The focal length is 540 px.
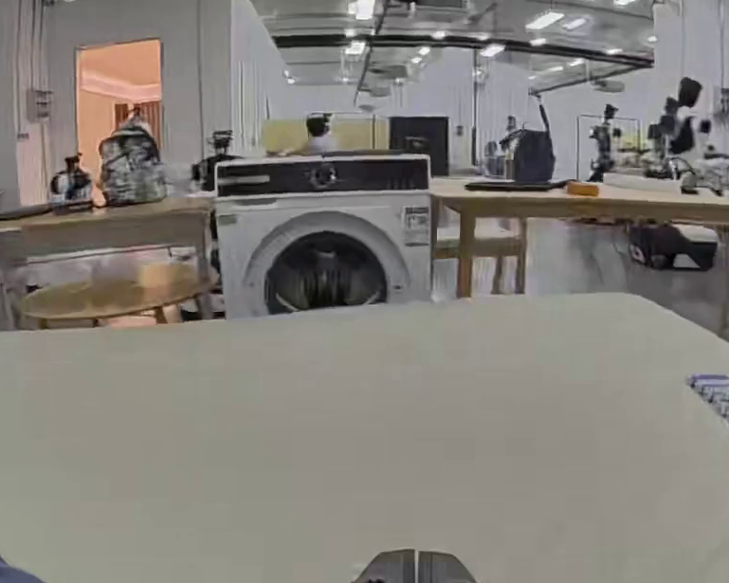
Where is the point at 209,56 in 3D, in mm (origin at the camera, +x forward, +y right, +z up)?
(5882, -1859, 2776)

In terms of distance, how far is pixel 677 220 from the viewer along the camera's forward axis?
156.6 centimetres

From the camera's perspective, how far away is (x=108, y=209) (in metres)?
1.590

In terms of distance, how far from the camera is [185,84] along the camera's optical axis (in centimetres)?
591.3

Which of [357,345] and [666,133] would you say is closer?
[357,345]

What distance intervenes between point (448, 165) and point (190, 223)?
682.1 cm

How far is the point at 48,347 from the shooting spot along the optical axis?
87.2 cm

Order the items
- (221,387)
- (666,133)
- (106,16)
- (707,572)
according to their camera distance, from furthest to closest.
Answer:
(106,16) > (666,133) > (221,387) > (707,572)

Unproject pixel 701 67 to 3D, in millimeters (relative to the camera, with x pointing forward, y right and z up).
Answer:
(5323, 3991, 2785)

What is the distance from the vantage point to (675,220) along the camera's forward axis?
1.569m

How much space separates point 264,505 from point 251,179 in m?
1.116

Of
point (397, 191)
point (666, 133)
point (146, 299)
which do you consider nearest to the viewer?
point (397, 191)

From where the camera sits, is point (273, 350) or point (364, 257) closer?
point (273, 350)

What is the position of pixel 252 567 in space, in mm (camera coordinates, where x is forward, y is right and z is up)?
(371, -89, -208)

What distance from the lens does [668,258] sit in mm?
3778

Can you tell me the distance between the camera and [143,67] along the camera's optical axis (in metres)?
6.079

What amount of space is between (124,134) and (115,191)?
0.197 m

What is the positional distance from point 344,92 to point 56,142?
4.429 meters

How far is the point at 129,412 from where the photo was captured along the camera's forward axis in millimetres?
628

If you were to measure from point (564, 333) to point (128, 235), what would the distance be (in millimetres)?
1301

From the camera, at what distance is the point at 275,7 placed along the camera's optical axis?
330.25 inches

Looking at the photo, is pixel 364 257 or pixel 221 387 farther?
pixel 364 257

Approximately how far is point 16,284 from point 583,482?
2.034 metres
